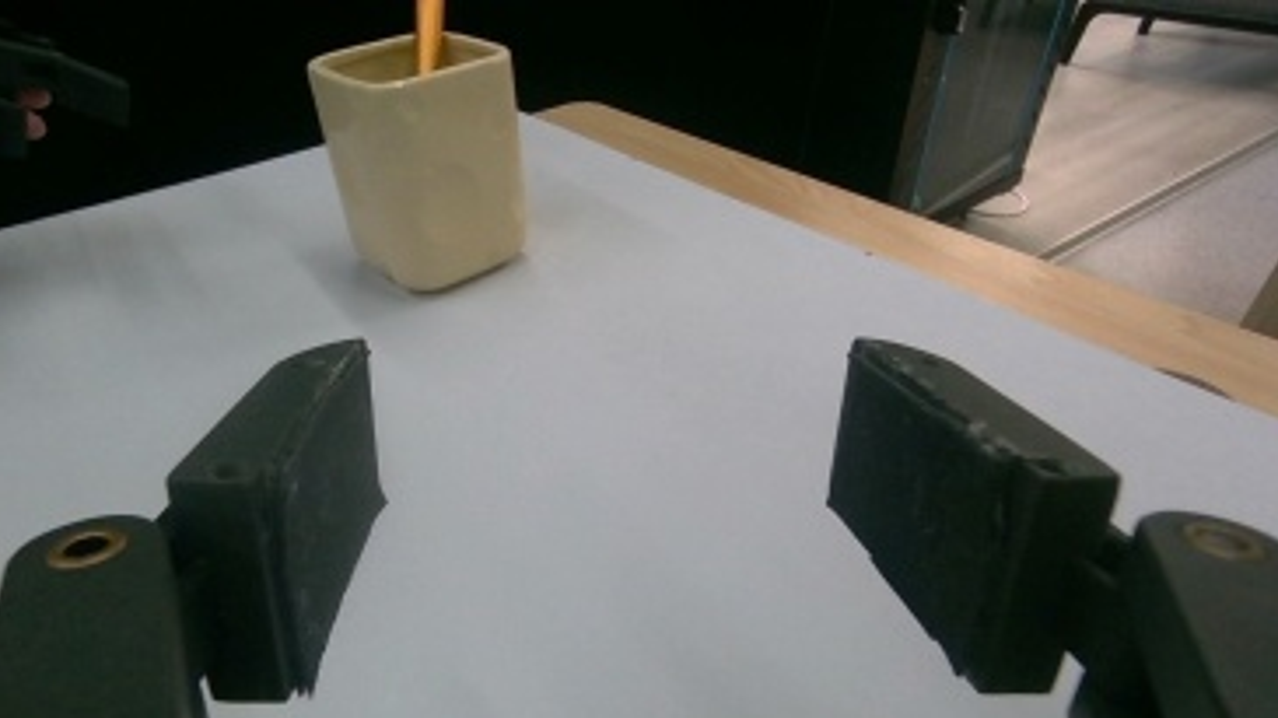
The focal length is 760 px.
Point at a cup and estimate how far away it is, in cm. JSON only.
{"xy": [421, 131], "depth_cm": 35.3}
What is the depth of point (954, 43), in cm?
146.3
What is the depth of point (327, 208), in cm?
51.5
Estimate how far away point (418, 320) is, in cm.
39.2
